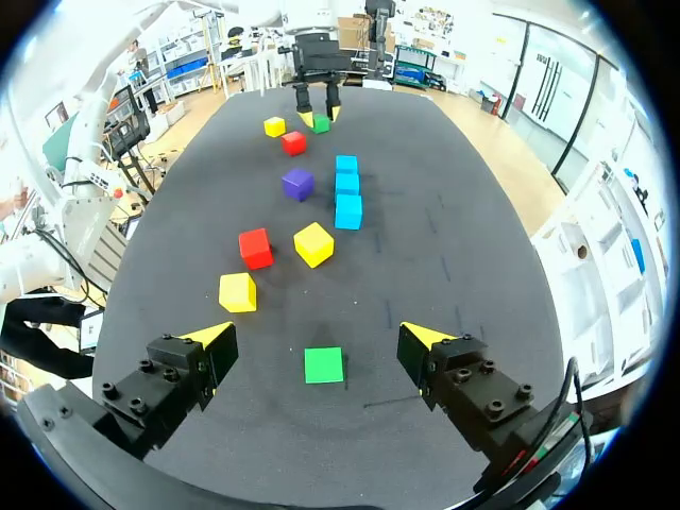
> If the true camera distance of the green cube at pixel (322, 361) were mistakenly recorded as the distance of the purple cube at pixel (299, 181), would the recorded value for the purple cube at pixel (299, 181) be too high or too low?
too low
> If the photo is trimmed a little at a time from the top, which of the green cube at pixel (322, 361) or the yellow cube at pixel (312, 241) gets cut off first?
the yellow cube
